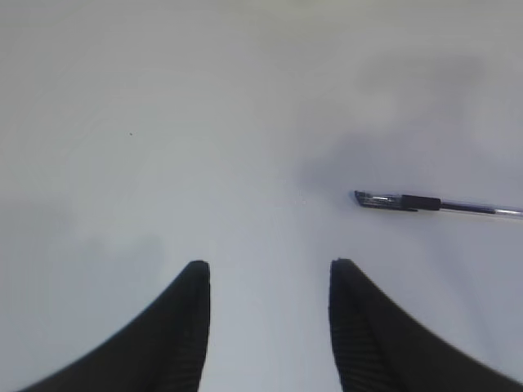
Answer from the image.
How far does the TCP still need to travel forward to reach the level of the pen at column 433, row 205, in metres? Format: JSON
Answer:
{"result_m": 0.201}
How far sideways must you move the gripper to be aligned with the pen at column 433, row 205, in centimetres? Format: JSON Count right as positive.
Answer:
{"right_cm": 13.7}
